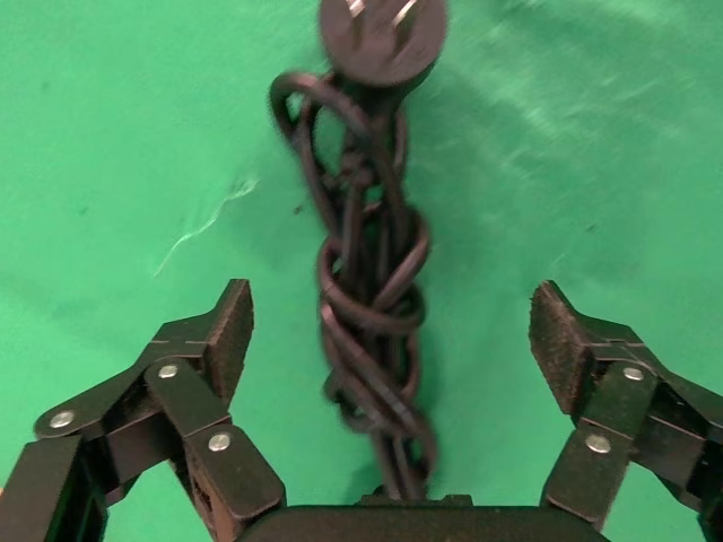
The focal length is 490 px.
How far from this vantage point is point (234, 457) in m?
0.085

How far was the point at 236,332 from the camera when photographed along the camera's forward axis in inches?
5.60

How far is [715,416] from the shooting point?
98 mm

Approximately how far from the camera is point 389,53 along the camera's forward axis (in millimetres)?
129

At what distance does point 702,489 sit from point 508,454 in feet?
0.333

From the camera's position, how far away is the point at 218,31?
0.169m

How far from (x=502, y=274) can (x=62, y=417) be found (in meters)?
0.140

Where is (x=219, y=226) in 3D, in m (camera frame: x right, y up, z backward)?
(-0.055, 0.017, -0.189)

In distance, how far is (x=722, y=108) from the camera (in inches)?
6.05

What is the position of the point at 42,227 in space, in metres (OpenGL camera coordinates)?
(-0.131, 0.018, -0.201)

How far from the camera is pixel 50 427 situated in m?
0.094

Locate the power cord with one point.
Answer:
(371, 294)

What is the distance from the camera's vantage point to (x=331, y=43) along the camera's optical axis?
130 millimetres

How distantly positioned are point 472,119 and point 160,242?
0.416 feet

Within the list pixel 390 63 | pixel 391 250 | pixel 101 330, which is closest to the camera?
pixel 390 63

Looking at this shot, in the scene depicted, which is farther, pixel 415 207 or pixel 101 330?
pixel 101 330

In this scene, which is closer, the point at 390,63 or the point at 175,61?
the point at 390,63

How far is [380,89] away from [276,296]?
9.2 cm
